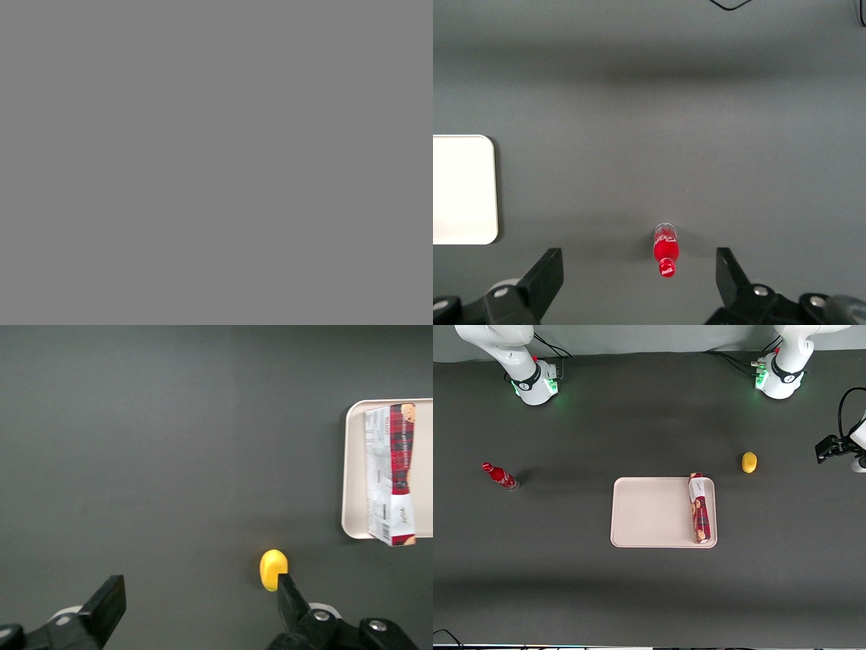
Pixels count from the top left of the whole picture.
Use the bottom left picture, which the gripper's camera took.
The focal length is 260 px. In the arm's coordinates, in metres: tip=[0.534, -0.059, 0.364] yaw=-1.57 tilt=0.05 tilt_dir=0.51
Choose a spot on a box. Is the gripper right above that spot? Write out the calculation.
Box: pixel (392, 474)
Where the gripper would land: (215, 495)
Gap right in the image ≈ 0.292 m
Gap up in the image ≈ 0.042 m
Image right, in the arm's axes = (cos(yaw), sin(yaw)) = (cos(-1.57), sin(-1.57)) = (0.001, -1.000)
Image up, in the arm's axes = (-sin(yaw), cos(yaw)) = (1.000, 0.001)
Move = gap right × image right + gap up × image up = 0.292 × (0.001, -1.000) + 0.042 × (1.000, 0.001) = (0.042, -0.292) m
Goal = tip + move = (0.534, -0.059) + (0.042, -0.292) = (0.576, -0.351) m
Length of the move = √(0.042² + (-0.292)²) = 0.295 m
Lined up (within 0.02 m)? 0.295 ≥ 0.02, so no
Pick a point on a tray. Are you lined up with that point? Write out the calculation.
Tray: pixel (351, 467)
Where the gripper would land: (215, 495)
Gap right in the image ≈ 0.264 m
Gap up in the image ≈ 0.052 m
Image right, in the arm's axes = (cos(yaw), sin(yaw)) = (cos(-1.57), sin(-1.57)) = (0.001, -1.000)
Image up, in the arm's axes = (-sin(yaw), cos(yaw)) = (1.000, 0.001)
Move = gap right × image right + gap up × image up = 0.264 × (0.001, -1.000) + 0.052 × (1.000, 0.001) = (0.052, -0.264) m
Goal = tip + move = (0.534, -0.059) + (0.052, -0.264) = (0.586, -0.323) m
Length of the move = √(0.052² + (-0.264)²) = 0.269 m
Lined up (within 0.02 m)? 0.269 ≥ 0.02, so no
